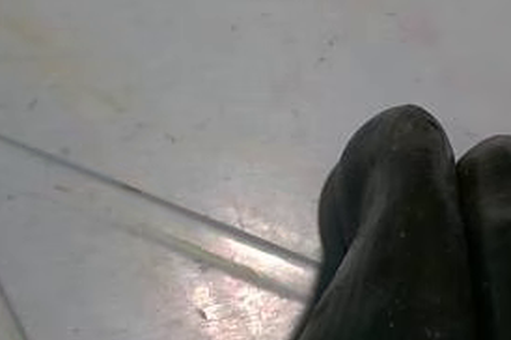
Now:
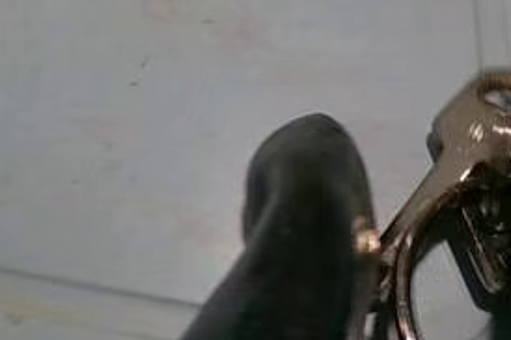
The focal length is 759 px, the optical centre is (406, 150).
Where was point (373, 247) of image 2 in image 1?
out of view
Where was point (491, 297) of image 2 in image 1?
out of view
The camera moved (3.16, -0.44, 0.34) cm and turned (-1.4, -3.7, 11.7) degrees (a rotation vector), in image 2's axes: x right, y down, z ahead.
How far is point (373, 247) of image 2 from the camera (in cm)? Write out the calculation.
Same point in image 1: out of view, so can't triangulate
Depth ≈ 9.7 cm
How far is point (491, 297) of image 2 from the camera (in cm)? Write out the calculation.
Same point in image 1: out of view, so can't triangulate
Depth ≈ 10.9 cm
